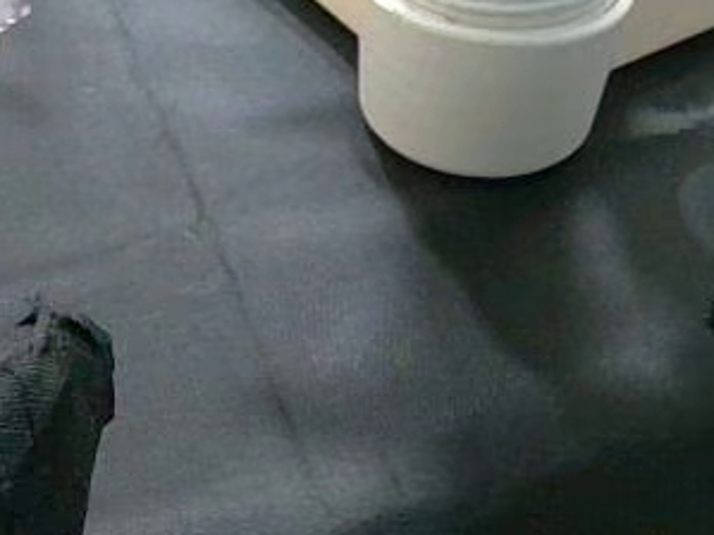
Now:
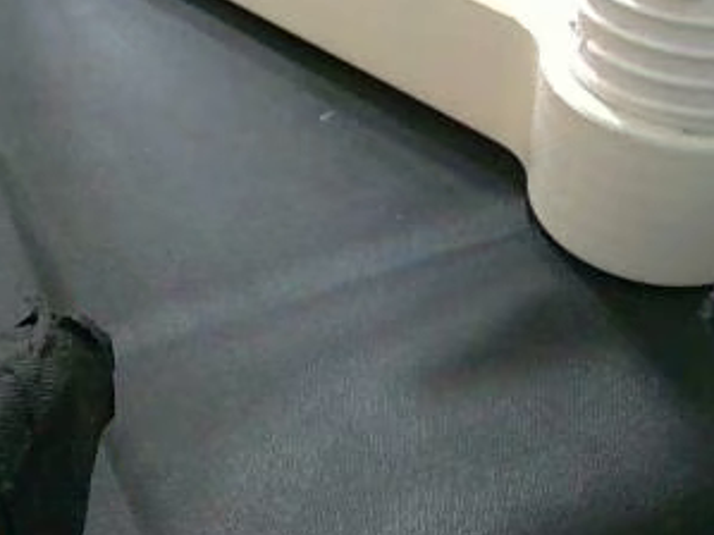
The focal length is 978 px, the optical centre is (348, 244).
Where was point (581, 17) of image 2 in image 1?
moved
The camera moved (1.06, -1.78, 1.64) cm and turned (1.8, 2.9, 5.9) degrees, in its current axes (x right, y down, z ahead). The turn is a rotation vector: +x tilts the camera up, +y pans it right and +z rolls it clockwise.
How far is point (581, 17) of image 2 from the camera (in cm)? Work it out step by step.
In image 1: it moved, so can't triangulate
Estimated depth: about 16.6 cm
